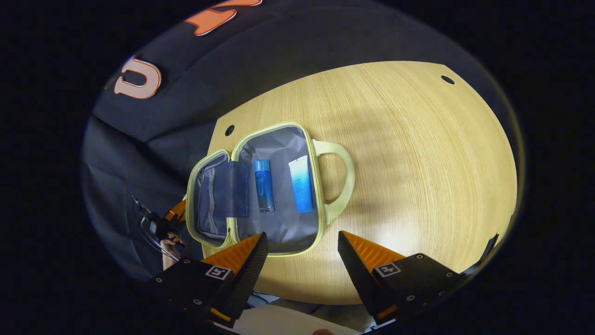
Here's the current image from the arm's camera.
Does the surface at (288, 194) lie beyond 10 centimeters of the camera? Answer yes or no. yes
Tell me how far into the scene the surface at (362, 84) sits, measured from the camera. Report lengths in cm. 33.0
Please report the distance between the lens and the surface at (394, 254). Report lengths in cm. 8.1
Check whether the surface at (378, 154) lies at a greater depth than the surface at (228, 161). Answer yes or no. no
